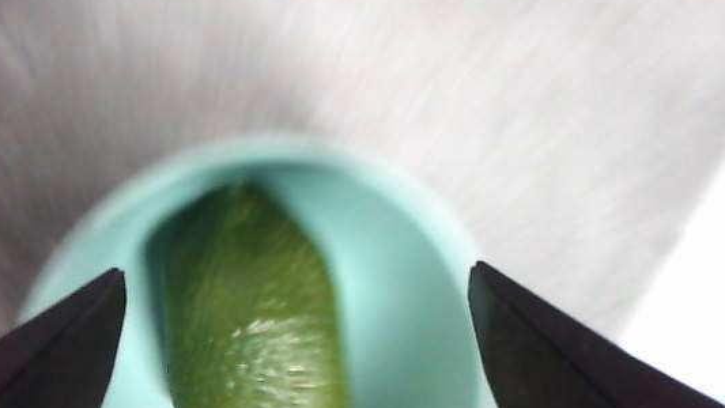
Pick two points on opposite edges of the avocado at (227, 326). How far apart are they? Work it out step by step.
Physical span ≈ 4.6 cm
Opposite edges: (166, 330), (337, 320)
Apparent span = √((337 − 166)² + (330 − 320)²) = 171 px
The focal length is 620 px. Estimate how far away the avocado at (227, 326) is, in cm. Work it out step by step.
Depth = focal length × physical span / apparent span = 620 × 4.6 / 171 = 16.7 cm
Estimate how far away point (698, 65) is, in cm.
25.4
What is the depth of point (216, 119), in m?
0.21
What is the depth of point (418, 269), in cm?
17.6
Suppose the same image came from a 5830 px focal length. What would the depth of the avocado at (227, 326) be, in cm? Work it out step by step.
Depth = focal length × physical span / apparent span = 5830 × 4.6 / 171 = 156.8 cm
